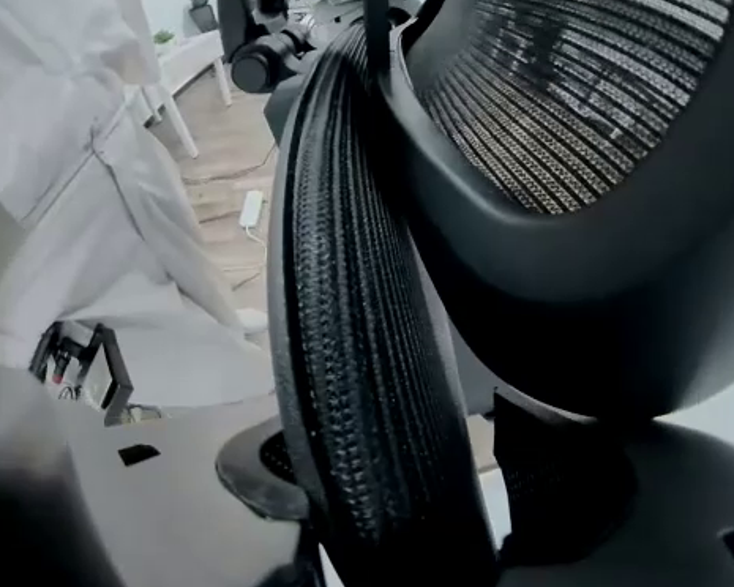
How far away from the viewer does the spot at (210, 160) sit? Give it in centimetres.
139.0 centimetres

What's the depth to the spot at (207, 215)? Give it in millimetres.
1207 millimetres

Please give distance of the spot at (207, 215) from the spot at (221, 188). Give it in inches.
8.0 inches

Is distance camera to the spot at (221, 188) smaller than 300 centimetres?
Yep

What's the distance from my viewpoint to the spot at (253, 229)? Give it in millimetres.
1166 millimetres

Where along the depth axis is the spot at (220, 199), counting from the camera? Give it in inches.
49.2 inches

